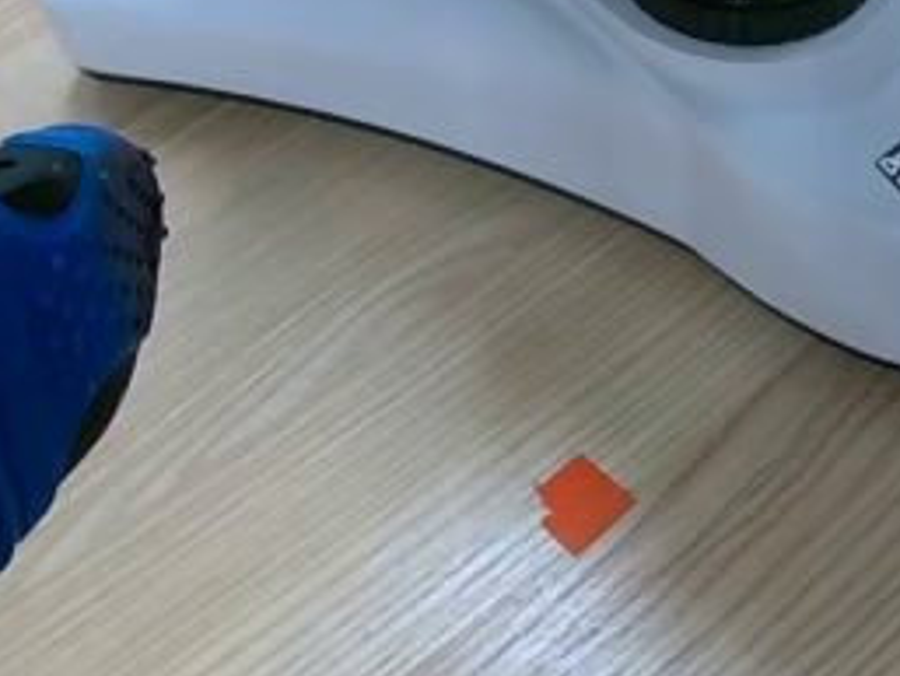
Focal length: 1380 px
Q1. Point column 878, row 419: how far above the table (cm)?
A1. 0.0 centimeters

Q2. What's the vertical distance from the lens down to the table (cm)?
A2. 30.2 centimeters

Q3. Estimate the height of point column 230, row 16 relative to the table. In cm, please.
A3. 4.4 centimeters

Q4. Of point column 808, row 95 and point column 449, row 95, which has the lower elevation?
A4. point column 449, row 95

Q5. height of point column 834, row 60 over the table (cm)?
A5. 6.9 centimeters

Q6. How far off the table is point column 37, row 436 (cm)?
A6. 21.7 centimeters

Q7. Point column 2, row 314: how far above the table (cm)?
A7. 22.6 centimeters

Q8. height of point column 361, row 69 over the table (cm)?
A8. 3.8 centimeters

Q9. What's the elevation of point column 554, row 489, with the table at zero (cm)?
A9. 0.0 centimeters

